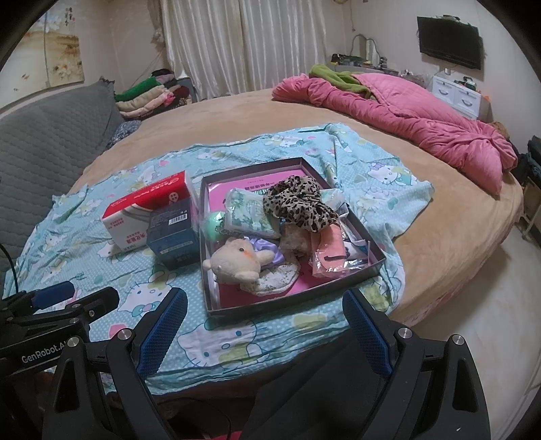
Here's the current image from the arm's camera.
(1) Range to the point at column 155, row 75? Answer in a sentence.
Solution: The point at column 155, row 75 sits about 1.836 meters away.
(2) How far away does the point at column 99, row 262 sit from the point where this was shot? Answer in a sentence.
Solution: That's 0.312 meters.
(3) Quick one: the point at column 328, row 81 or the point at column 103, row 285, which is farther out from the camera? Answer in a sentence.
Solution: The point at column 328, row 81 is the farther one.
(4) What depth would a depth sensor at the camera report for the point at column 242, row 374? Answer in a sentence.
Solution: I'd say 0.201 meters.
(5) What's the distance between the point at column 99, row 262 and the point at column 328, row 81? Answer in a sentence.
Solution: I get 1.198 meters.
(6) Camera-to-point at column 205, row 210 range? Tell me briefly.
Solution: Around 0.365 meters.
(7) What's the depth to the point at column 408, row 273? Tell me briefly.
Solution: Approximately 0.251 meters.
